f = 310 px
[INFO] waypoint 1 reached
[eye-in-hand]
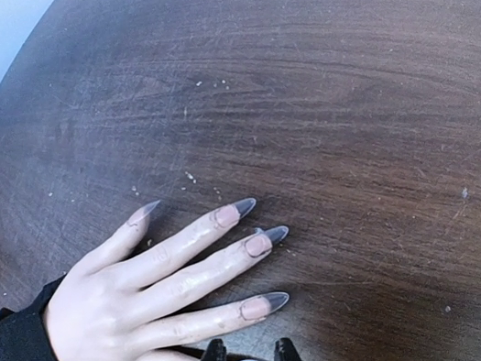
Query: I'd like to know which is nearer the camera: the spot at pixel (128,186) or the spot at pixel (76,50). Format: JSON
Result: {"answer": "spot at pixel (128,186)"}
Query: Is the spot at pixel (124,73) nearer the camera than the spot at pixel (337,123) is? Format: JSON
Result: {"answer": false}
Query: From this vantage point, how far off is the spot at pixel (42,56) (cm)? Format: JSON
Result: {"answer_cm": 44.3}
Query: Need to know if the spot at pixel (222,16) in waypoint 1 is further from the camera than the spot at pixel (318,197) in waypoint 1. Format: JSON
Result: {"answer": true}
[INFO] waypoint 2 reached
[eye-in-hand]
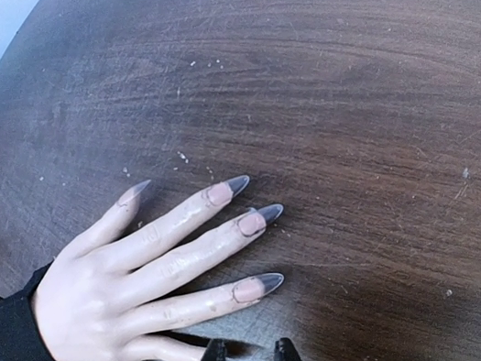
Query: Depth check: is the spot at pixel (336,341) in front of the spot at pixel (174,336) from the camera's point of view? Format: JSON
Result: {"answer": true}
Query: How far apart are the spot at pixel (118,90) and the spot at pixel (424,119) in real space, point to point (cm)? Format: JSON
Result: {"answer_cm": 22.9}
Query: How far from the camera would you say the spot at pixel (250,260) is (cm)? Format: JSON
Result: {"answer_cm": 15.0}
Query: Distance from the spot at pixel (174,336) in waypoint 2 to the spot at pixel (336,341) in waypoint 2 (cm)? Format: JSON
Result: {"answer_cm": 8.6}
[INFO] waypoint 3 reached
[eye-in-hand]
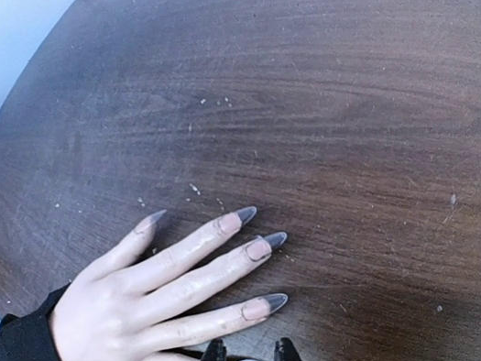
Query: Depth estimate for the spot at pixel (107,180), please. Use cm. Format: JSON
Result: {"answer_cm": 25.3}
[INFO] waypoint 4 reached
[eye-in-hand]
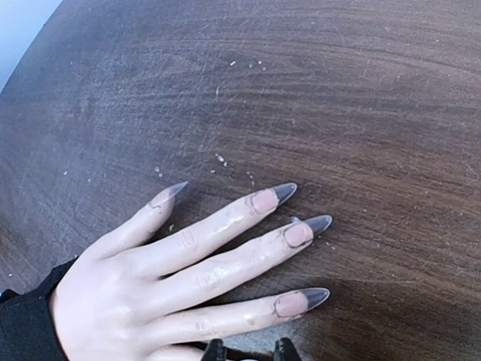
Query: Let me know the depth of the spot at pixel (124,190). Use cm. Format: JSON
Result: {"answer_cm": 21.2}
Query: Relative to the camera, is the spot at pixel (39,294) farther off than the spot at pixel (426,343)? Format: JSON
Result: {"answer": true}
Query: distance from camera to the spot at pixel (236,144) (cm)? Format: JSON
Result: {"answer_cm": 18.2}
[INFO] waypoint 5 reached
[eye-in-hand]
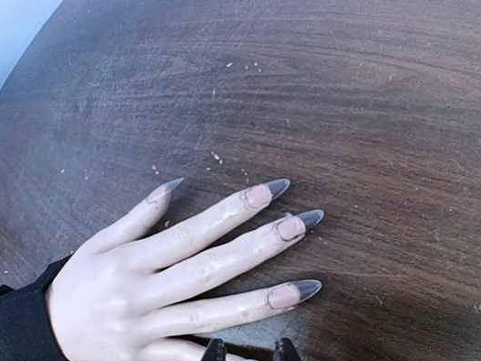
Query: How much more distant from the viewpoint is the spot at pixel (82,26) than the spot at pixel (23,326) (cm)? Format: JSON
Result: {"answer_cm": 26.1}
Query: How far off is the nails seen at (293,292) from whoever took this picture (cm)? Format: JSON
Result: {"answer_cm": 12.0}
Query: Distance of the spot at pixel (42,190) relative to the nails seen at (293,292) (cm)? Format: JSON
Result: {"answer_cm": 26.9}
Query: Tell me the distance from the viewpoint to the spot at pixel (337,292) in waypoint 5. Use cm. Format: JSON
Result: {"answer_cm": 12.8}
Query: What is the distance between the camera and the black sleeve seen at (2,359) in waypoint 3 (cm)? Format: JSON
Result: {"answer_cm": 16.0}
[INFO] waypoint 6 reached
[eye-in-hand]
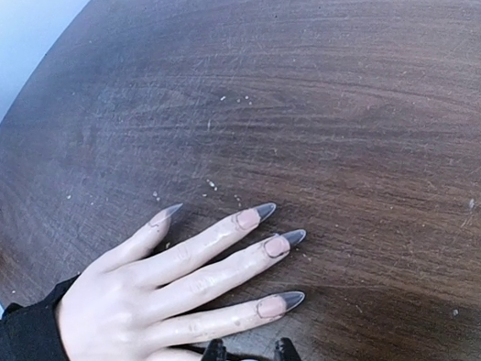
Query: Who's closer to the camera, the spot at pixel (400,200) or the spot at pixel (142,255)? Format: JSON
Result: {"answer": "spot at pixel (400,200)"}
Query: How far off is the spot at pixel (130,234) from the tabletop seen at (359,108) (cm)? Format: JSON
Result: {"answer_cm": 18.2}
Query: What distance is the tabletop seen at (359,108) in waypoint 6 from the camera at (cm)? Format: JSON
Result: {"answer_cm": 18.2}
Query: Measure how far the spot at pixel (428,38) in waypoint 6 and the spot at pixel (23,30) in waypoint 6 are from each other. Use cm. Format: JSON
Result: {"answer_cm": 87.4}
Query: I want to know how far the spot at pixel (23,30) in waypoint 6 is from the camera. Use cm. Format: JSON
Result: {"answer_cm": 61.1}
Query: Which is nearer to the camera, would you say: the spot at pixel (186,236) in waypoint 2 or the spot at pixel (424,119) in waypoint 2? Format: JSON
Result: {"answer": "spot at pixel (424,119) in waypoint 2"}
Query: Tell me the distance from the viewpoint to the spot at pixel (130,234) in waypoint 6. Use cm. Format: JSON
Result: {"answer_cm": 21.9}
